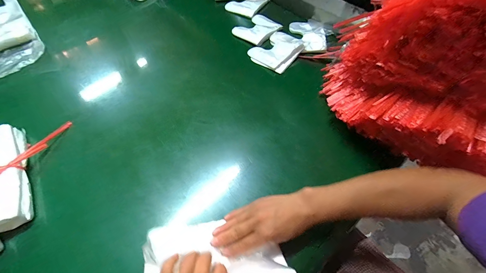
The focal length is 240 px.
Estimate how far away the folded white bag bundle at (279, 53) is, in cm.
63.6
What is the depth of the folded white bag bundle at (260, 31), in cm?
69.1
